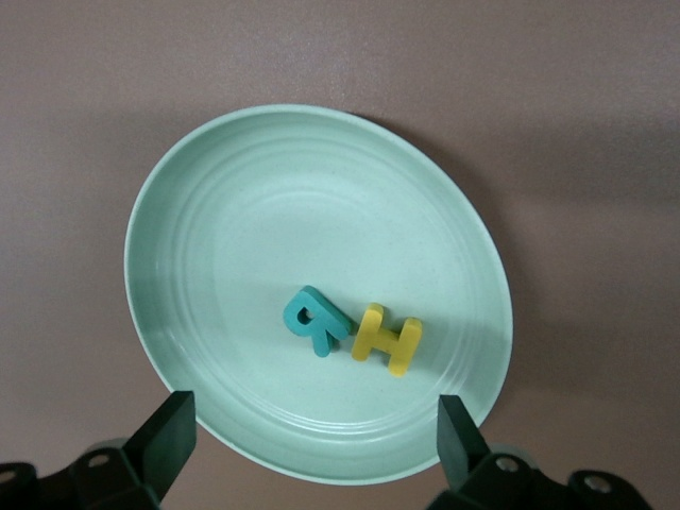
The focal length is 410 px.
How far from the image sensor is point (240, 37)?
0.193 metres

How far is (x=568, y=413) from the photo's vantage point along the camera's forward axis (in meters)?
0.205

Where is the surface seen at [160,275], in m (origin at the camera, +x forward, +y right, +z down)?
(0.234, -0.104, 0.009)

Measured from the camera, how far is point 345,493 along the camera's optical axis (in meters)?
0.266

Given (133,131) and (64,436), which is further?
(64,436)

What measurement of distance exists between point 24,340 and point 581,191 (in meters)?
0.380

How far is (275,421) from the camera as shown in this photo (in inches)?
9.80

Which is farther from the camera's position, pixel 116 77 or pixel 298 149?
pixel 116 77

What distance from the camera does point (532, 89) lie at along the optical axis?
0.166m

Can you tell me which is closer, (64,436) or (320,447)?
(320,447)

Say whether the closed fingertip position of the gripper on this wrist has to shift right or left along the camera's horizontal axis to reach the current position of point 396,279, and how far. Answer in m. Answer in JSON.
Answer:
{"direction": "right", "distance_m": 0.037}

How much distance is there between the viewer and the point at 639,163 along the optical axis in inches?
6.44

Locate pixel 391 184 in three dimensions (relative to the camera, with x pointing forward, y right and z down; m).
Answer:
(0.187, 0.022, -0.034)

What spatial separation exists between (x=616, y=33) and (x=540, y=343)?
5.24 inches

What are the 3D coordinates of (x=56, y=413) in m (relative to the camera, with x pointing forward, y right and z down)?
(0.328, -0.231, 0.124)

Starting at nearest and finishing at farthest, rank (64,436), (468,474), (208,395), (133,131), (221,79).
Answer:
(468,474) < (221,79) < (133,131) < (208,395) < (64,436)

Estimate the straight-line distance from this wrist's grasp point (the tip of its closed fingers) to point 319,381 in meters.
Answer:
0.073

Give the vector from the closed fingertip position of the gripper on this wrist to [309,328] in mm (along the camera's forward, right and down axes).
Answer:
(52, -7, -26)

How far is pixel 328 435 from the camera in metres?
0.239

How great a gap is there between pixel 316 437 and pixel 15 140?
25.7 cm

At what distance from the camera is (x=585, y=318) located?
188 mm

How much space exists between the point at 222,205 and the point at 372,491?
19.8 centimetres

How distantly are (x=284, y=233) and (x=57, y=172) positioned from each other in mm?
154

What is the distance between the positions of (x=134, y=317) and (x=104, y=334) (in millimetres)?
74

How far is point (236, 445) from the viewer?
24.0 centimetres

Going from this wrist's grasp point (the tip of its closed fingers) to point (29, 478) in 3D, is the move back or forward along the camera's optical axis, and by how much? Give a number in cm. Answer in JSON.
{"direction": "back", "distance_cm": 6.5}

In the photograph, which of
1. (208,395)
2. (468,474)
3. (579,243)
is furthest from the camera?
(208,395)
